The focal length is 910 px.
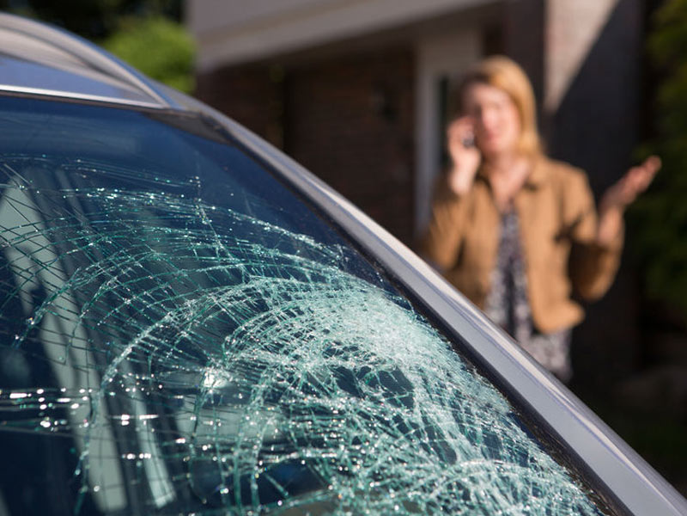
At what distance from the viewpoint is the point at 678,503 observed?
1112mm

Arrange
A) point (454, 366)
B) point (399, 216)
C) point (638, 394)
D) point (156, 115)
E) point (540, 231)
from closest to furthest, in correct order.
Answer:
1. point (454, 366)
2. point (156, 115)
3. point (540, 231)
4. point (638, 394)
5. point (399, 216)

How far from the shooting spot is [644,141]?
6113mm

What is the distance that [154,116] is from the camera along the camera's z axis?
1.42m

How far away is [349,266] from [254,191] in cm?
18

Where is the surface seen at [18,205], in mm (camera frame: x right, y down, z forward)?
(-406, -65, 1140)

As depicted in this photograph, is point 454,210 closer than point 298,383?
No

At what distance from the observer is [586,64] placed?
566 cm

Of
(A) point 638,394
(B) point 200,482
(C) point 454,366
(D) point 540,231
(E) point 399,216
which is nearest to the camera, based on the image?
(B) point 200,482

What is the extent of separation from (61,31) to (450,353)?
1.02 meters

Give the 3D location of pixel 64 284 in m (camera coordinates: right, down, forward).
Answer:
(-0.33, 0.03, 1.08)

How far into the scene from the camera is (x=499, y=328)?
1333mm

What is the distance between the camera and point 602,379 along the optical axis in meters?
5.87

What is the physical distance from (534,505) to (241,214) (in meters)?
0.56

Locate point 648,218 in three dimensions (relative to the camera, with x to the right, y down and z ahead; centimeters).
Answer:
(163, -21, 486)

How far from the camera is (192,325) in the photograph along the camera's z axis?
43.2 inches

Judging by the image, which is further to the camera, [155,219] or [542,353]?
[542,353]

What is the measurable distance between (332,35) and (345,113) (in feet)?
5.81

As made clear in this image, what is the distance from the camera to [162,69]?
15117 mm

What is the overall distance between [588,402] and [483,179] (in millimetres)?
2911

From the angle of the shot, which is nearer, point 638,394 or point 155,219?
point 155,219

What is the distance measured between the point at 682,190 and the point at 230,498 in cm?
410

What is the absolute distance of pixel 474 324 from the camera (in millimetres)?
1230
